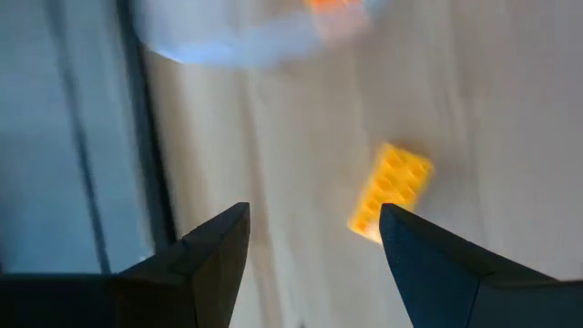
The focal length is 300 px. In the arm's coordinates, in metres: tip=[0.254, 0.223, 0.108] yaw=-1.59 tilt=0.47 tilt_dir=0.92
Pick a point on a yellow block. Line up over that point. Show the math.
Yellow block: pixel (404, 169)
Where the gripper would land: (368, 180)
Offset right in the image ≈ 0.026 m
Offset up in the image ≈ 0.010 m
Image right, in the arm's axes = (cos(yaw), sin(yaw)) = (cos(-1.59), sin(-1.59)) = (-0.019, -1.000)
Image up, in the arm's axes = (-sin(yaw), cos(yaw)) = (1.000, -0.019)
Move = offset right · image right + offset up · image up = 0.026 · (-0.019, -1.000) + 0.010 · (1.000, -0.019) = (0.010, -0.026) m
Target = tip + move = (0.254, 0.223) + (0.010, -0.026) = (0.264, 0.197) m
Distance to move = √(0.010² + (-0.026)²) = 0.028 m
Lined up already (within 0.02 m)? 0.028 ≥ 0.02, so no
